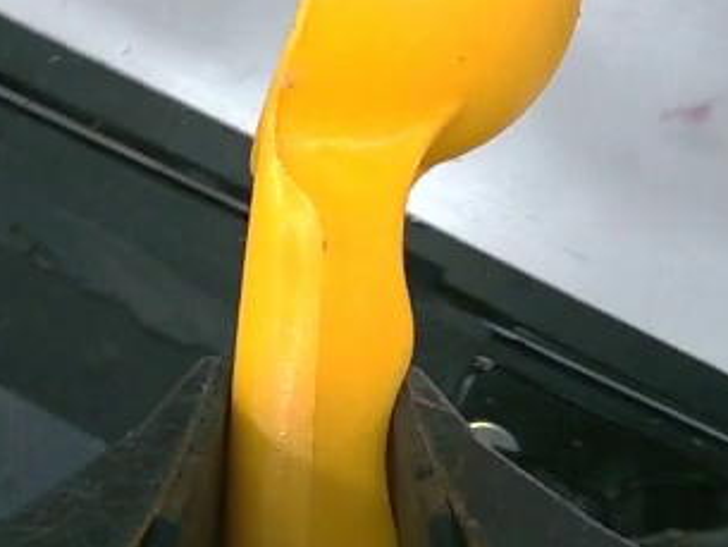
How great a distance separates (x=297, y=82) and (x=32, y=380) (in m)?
0.371

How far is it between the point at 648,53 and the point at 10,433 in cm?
34.7

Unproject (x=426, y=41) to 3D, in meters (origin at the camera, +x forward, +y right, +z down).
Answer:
(0.123, 0.008, -0.030)

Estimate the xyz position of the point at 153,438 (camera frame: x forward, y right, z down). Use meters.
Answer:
(0.103, -0.023, 0.018)

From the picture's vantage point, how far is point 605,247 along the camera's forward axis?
378 mm

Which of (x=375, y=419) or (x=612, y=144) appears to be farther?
(x=612, y=144)

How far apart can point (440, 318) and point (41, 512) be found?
325 millimetres

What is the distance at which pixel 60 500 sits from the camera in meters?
0.086

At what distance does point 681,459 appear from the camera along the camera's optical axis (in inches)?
14.97

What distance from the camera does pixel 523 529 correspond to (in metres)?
0.080

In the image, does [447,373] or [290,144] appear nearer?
[290,144]

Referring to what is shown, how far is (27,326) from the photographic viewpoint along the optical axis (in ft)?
1.469

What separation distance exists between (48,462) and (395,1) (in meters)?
0.403

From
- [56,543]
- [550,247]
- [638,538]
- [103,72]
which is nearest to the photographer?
[56,543]

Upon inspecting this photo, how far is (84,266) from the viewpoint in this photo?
0.434 metres

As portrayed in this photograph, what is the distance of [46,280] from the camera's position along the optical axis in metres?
0.440

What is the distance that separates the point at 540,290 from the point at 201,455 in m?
0.303

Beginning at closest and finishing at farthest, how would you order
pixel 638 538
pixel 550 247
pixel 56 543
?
pixel 56 543 < pixel 638 538 < pixel 550 247

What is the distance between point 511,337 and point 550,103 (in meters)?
0.097

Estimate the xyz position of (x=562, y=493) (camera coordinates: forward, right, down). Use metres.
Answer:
(0.387, 0.080, 0.089)

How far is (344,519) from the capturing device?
0.376 ft

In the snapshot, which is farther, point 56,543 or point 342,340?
point 342,340

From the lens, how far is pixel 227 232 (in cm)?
41.4
